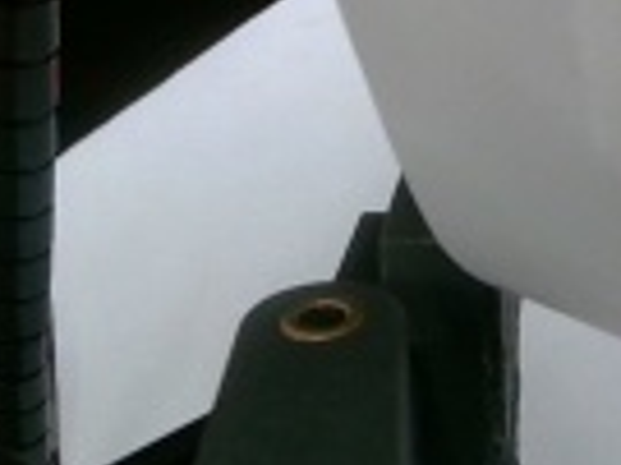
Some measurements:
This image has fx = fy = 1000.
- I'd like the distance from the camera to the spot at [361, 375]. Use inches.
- approximately 3.0 inches
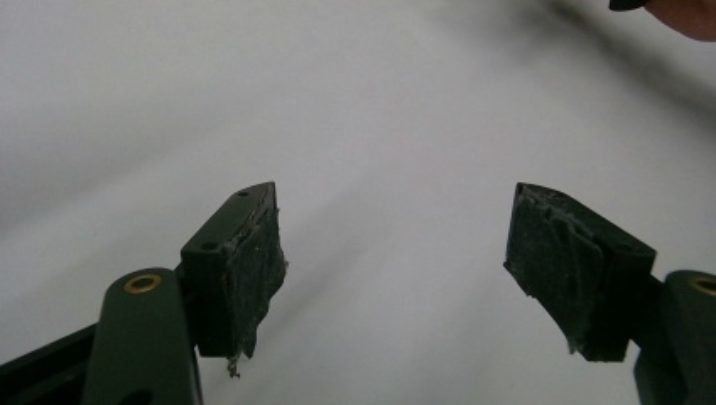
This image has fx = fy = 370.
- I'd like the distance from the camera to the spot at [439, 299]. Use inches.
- approximately 6.4 inches
